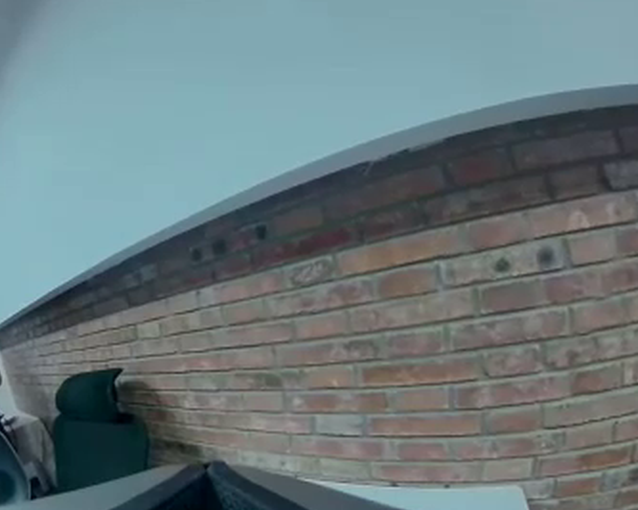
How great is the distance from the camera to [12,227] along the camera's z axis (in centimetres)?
82.3

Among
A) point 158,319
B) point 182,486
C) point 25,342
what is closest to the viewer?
point 182,486

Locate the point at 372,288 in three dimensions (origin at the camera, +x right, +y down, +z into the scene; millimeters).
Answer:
(107, 64, 603)

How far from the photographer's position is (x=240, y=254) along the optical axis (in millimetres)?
679

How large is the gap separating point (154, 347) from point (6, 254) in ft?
3.278

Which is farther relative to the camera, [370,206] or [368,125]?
[370,206]

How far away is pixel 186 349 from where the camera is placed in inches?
28.59

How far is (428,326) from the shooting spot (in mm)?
573

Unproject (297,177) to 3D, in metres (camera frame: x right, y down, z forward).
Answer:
(-0.034, -0.141, 0.543)

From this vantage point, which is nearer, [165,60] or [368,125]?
[368,125]

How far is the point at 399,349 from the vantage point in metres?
0.585

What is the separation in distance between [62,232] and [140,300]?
35.2 cm

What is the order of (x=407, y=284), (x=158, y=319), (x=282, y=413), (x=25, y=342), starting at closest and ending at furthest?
1. (x=407, y=284)
2. (x=282, y=413)
3. (x=158, y=319)
4. (x=25, y=342)

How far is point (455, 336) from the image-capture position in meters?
0.559

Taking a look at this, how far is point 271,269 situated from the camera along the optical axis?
66.0 cm

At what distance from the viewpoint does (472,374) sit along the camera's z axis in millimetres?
547

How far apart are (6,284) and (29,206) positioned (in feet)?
1.762

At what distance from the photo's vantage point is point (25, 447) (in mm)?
898

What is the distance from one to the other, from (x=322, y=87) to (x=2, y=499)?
1.917 metres

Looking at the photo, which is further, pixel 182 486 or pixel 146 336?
pixel 146 336

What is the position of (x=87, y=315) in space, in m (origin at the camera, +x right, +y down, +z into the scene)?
(-0.887, 0.205, 0.865)

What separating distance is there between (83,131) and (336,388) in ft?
3.195

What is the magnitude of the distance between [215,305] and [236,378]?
201 millimetres
